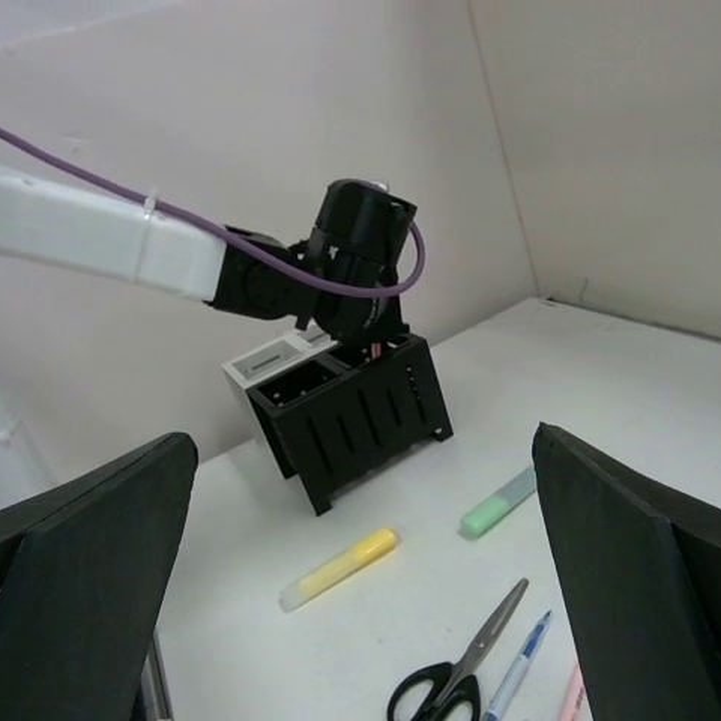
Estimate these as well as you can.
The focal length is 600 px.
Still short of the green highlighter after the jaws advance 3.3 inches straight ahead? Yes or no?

yes

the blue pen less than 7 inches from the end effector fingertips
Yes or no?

no

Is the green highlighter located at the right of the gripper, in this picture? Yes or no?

yes

